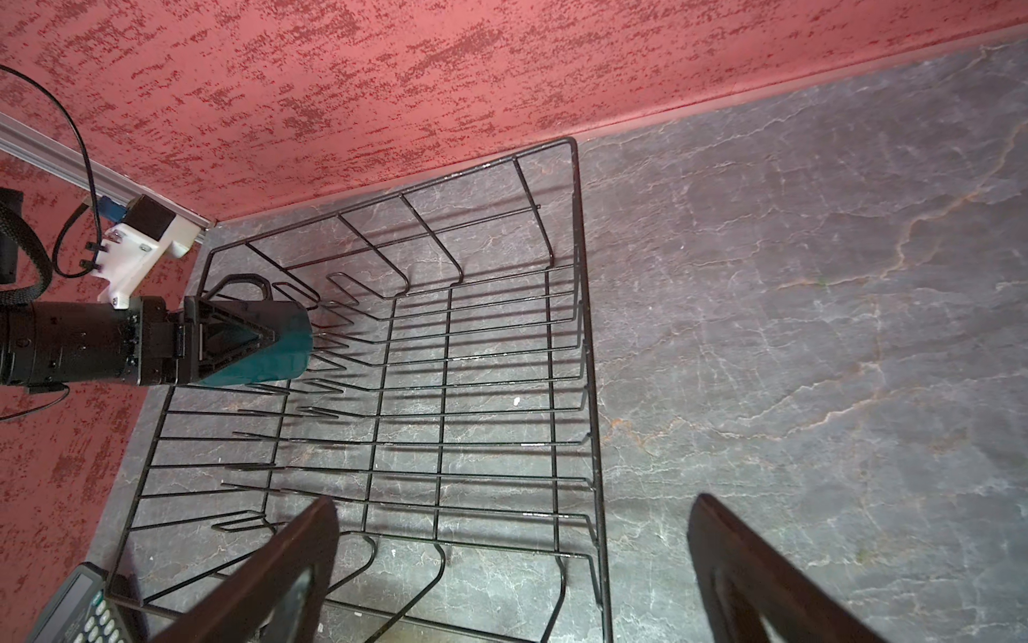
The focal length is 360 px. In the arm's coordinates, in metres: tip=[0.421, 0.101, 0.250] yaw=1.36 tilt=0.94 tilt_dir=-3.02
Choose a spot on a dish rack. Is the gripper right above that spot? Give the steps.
Dish rack: at (433, 423)
Where the gripper would land: (624, 494)
Gap right in the image ≈ -0.186 m
Gap up in the image ≈ 0.059 m
Image right, in the arm's axes = (cos(yaw), sin(yaw)) = (cos(1.36), sin(1.36)) = (0.209, 0.978)
Image up, in the arm's axes = (-sin(yaw), cos(yaw)) = (-0.978, 0.209)
Move = gap right * image right + gap up * image up = -0.186 * (0.209, 0.978) + 0.059 * (-0.978, 0.209) = (-0.097, -0.170) m
Goal = tip + move = (0.421, 0.101) + (-0.097, -0.170) = (0.324, -0.069) m
Distance to move = sqrt((-0.097)^2 + (-0.170)^2) = 0.196 m
Lined up (within 0.02 m)? 0.196 >= 0.02, so no
